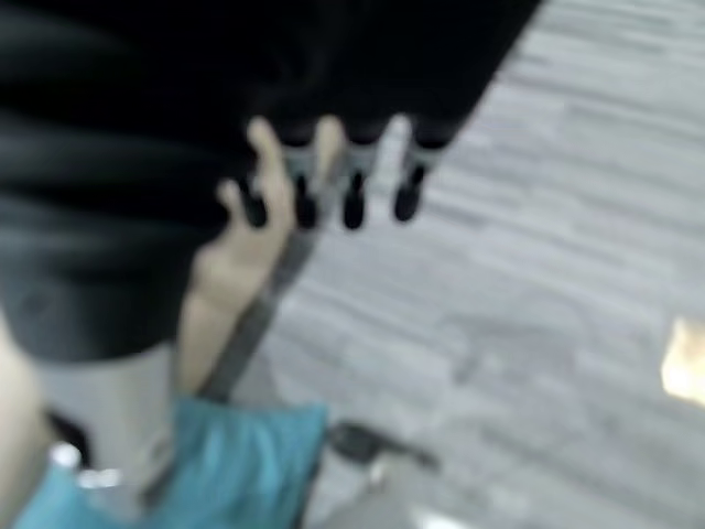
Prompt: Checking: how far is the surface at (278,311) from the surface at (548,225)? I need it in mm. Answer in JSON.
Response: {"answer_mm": 544}

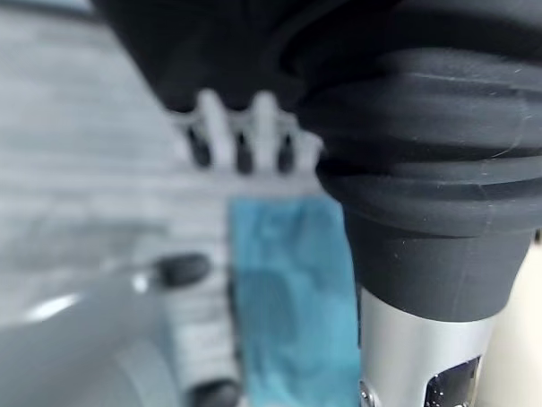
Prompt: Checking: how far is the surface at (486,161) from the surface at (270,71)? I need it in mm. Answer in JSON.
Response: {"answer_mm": 68}

